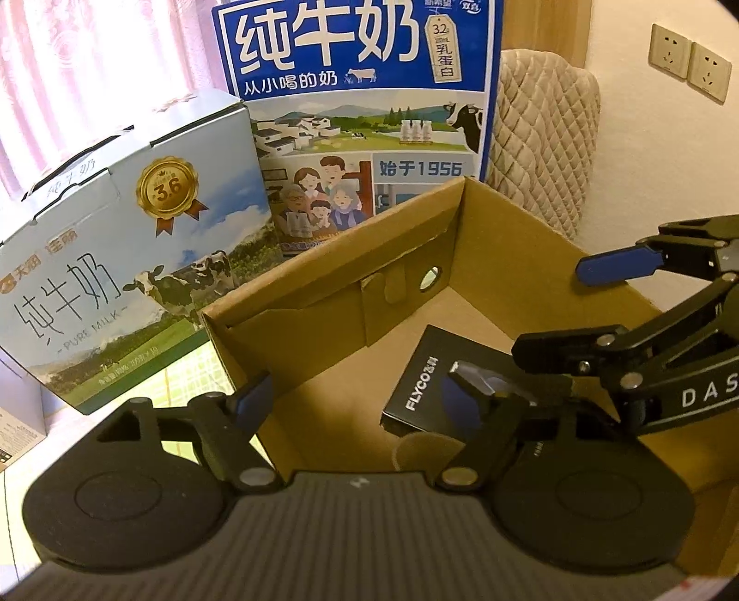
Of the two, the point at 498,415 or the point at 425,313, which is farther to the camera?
the point at 425,313

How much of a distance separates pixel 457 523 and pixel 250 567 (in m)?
0.034

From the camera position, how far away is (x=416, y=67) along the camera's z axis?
225mm

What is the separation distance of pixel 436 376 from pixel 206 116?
0.786ft

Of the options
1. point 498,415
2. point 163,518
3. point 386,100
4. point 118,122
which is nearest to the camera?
point 163,518

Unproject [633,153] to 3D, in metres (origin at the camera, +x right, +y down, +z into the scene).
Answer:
(0.551, -0.285, 0.488)

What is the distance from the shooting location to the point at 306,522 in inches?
1.91

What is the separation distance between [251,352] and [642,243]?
25.2 cm

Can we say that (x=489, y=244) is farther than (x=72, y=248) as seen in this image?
Yes

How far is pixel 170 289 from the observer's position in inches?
10.04

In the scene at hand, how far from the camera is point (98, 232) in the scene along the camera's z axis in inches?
7.31

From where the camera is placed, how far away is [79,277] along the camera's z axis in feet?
0.627

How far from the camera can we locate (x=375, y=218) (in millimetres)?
217

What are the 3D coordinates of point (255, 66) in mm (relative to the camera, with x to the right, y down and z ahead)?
(-85, -185, 226)

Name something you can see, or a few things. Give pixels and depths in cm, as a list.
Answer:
- black FLYCO box [432, 383]: 23.0 cm
- quilted cushion [540, 138]: 44.8 cm
- blue milk carton [360, 107]: 25.4 cm
- open cardboard box [499, 258]: 26.0 cm
- pale milk carton [138, 258]: 21.9 cm

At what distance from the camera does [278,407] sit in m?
0.268

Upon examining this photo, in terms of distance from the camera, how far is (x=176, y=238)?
23.2cm

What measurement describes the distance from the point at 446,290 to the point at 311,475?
0.977 feet
